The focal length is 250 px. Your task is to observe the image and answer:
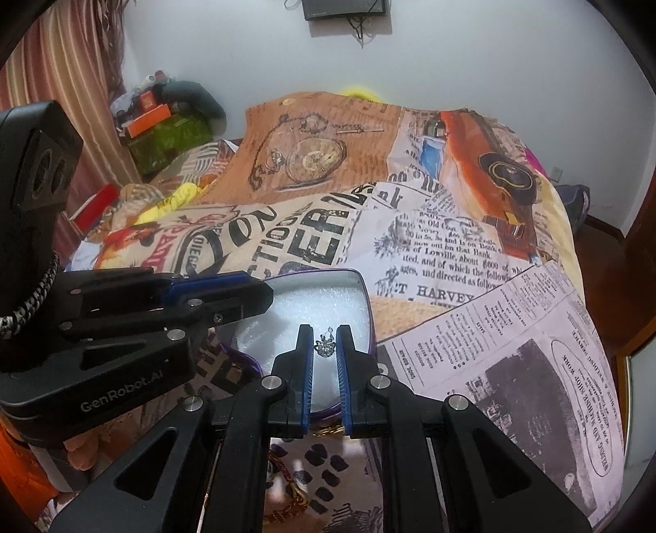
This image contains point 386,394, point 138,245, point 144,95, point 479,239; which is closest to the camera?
point 386,394

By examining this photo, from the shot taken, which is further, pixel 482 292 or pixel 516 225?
pixel 516 225

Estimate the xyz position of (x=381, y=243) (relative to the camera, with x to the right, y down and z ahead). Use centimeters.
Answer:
(5.5, -2.4, 22.0)

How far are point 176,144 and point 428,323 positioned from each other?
1624 mm

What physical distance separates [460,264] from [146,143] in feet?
5.546

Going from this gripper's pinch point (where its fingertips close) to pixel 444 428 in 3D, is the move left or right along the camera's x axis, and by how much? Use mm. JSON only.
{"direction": "right", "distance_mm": 37}

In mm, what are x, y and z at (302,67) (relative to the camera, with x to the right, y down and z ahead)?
(-92, -1084, 1025)

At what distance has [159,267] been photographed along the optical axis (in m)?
0.246

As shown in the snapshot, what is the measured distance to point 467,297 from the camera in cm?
17.2

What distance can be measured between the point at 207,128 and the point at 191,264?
5.347 feet

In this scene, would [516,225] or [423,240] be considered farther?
[516,225]

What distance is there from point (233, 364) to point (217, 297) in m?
0.071

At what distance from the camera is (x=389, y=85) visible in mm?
984

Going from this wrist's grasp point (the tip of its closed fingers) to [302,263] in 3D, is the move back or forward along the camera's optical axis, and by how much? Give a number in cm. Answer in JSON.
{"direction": "forward", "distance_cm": 9.0}

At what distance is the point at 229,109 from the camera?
1324 millimetres

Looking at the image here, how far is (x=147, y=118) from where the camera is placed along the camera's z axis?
0.989 metres

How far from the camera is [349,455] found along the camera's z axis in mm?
112

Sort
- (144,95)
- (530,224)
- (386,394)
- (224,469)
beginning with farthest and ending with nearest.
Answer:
(144,95)
(530,224)
(386,394)
(224,469)

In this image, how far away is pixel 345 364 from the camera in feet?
0.299

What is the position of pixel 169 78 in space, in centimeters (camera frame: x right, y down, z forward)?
(-97.8, -126.1, 106.9)

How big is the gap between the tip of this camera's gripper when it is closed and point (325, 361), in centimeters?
1.5

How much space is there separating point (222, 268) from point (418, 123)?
62.5cm

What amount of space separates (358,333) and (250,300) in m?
0.062

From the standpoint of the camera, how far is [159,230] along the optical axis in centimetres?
29.5

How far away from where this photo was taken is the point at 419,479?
3.9 centimetres

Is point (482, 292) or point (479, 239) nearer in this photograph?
point (482, 292)

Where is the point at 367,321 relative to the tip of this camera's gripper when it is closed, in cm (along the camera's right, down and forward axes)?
(2.6, -0.8, 1.1)
